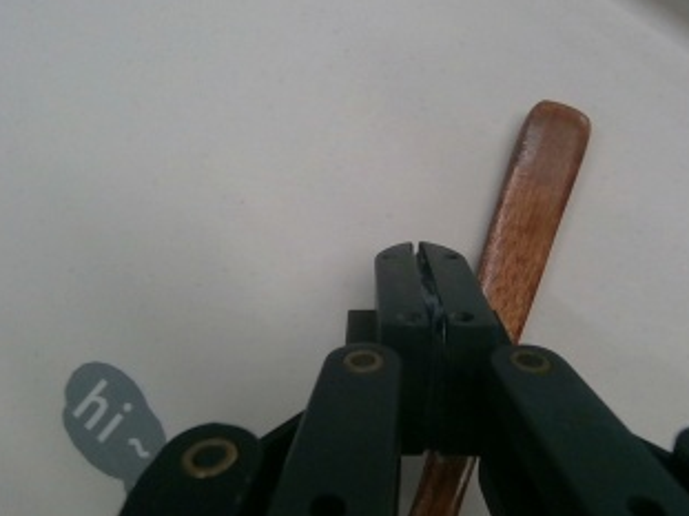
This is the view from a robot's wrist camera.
(1) What's the length of the vector from the tray seen at (182,158) to the brown wooden handle seen at (537,178) (millimetres)? Return JSON.
Solution: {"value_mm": 94}
(2) Give the depth of the brown wooden handle seen at (537,178) relative to the camera. [millimetres] Return JSON.
Solution: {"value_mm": 115}
(3) By how much does the camera's distance to the tray seen at (182,158) exceed its distance to point (634,346) (millimetres)? Return JSON.
Solution: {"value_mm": 29}
(4) What's the range from the camera to point (597,38) (millimetres)? Return JSON.
Solution: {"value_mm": 130}
(5) From where this photo was taken, how far away is point (324,275) (millimetres)? Return JSON.
Solution: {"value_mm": 121}
(6) how about point (273,351), is it farther than 200 millimetres from the camera
Return JSON.
Solution: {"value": false}
(7) How far do you reckon point (324,275) is from point (273,351) (millimetres)? Return JSON.
Solution: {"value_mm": 22}
(8) Compute the norm of the vector from point (634,346) to point (328,282). [millimetres] Return JSON.
Solution: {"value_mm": 73}
